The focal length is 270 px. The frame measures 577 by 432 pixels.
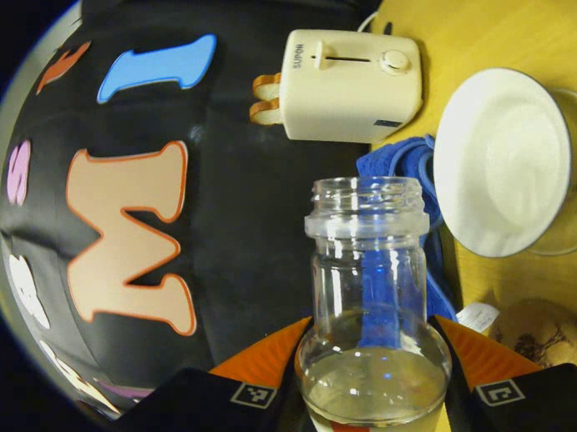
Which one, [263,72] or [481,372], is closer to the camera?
[481,372]

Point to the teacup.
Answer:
(508, 160)

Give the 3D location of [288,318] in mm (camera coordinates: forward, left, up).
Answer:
(483, 11, -223)

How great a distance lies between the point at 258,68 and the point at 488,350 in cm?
56.5

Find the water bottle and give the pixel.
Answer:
(374,323)

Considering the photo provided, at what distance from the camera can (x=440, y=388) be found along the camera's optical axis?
6.7 cm

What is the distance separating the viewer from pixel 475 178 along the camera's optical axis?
196 mm

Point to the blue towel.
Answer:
(416, 156)

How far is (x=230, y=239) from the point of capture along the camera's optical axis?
0.468 m

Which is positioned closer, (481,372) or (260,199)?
(481,372)

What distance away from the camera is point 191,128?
462 mm

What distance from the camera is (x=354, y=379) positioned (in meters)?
0.077

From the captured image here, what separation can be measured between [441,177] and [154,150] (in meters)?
0.483

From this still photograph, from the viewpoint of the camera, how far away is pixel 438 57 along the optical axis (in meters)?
0.244

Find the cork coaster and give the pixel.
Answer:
[543,335]

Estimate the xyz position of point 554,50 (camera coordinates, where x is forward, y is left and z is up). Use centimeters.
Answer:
(8.3, -17.7, 14.7)

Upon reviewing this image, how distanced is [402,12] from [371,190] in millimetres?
493

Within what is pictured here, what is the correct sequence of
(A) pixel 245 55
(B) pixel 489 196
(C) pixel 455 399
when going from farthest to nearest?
1. (A) pixel 245 55
2. (B) pixel 489 196
3. (C) pixel 455 399

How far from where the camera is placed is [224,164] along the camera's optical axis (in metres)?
0.462

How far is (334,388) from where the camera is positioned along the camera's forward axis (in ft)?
0.254

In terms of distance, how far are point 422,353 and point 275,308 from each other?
430 mm
